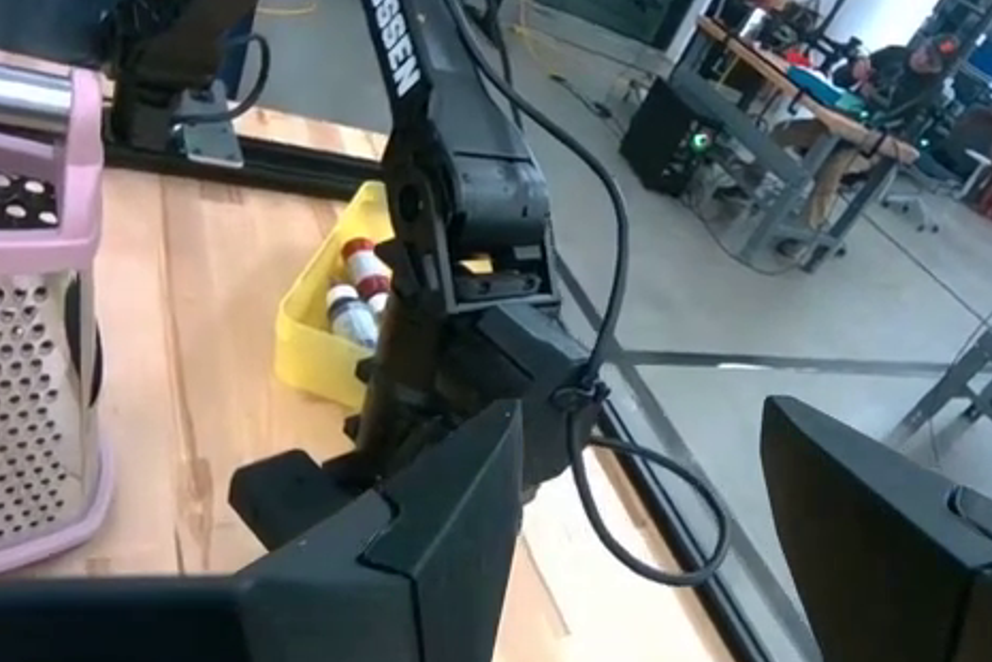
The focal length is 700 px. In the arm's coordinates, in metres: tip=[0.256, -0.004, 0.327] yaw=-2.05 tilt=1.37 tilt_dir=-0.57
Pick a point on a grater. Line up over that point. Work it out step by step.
Grater: pixel (9, 453)
Where the gripper would land: below the picture
Offset right in the picture ≈ -0.198 m
Offset up in the picture ≈ 0.153 m
Picture right, in the arm's axes = (cos(yaw), sin(yaw)) = (cos(-2.05), sin(-2.05)) = (-0.461, -0.887)
Picture up, in the arm's axes = (-sin(yaw), cos(yaw)) = (0.887, -0.461)
Move = offset right * picture right + offset up * picture up = -0.198 * (-0.461, -0.887) + 0.153 * (0.887, -0.461) = (0.227, 0.105) m
New position = tip + move = (0.256, -0.004) + (0.227, 0.105) = (0.483, 0.101) m
Length of the move = sqrt(0.227^2 + 0.105^2) = 0.250 m
Lined up already (within 0.02 m)? 0.250 >= 0.02, so no
